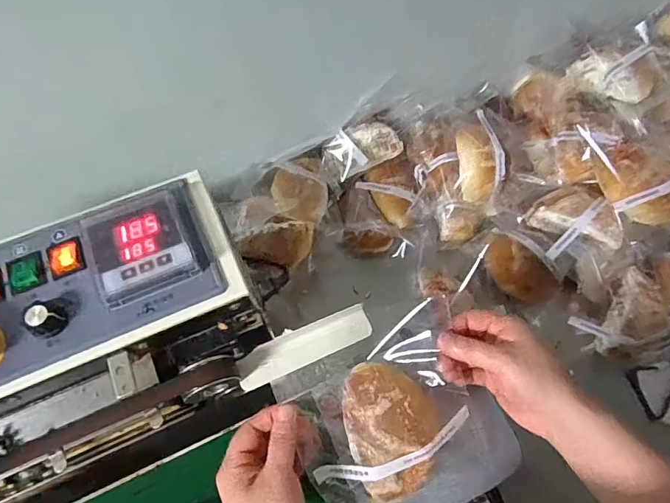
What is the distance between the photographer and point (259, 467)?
337 millimetres

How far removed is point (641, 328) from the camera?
1.802 feet

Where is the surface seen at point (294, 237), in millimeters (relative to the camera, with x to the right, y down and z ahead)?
(-50, -17, 570)

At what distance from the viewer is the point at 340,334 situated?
442 mm

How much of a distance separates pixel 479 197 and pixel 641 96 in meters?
0.25

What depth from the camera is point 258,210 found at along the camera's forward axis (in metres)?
0.61

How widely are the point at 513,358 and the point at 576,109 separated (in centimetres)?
46.5

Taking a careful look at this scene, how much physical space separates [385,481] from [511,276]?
1.116 ft

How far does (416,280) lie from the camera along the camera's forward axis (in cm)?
62.7

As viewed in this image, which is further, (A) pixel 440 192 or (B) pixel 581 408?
(A) pixel 440 192

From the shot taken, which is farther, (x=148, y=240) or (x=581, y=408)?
(x=148, y=240)

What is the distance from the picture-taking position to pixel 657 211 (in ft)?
1.73

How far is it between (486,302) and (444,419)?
25.0cm

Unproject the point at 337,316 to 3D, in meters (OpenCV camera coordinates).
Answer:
(0.002, 0.064, 0.443)

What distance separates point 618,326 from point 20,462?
2.079 feet

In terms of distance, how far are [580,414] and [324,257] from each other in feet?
1.39

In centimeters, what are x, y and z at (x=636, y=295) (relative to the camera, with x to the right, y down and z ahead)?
(36.8, 5.4, 54.7)

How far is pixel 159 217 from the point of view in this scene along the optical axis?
38.5 centimetres

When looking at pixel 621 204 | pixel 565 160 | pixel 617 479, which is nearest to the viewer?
pixel 617 479

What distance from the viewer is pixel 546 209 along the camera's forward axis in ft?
1.91

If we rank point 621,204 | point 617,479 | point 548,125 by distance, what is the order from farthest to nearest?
point 548,125 → point 621,204 → point 617,479

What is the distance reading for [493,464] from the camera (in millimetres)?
405

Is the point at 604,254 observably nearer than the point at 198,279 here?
No
